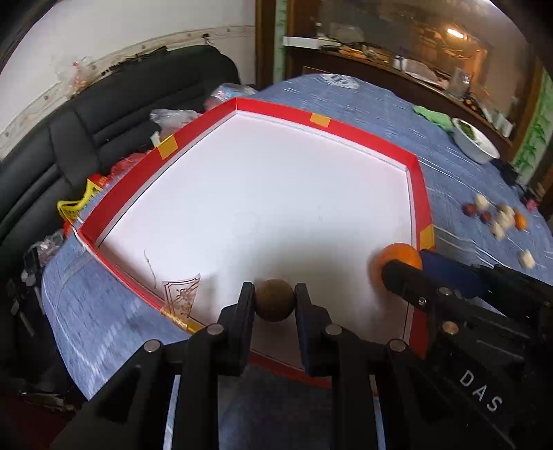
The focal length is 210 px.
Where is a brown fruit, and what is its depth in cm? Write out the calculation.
Pixel: (274, 299)
Edge pixels: (274, 279), (274, 322)
Span in the image = 322 - 279 = 43 px
Actual span ≈ 2.2 cm
Depth = focal length · actual span / span in the image = 210 · 2.2 / 43 = 10.7 cm
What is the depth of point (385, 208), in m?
0.18
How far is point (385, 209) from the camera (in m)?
0.18
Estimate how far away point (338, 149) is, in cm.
22.7
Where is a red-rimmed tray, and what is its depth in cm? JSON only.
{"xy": [373, 140], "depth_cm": 21.8}
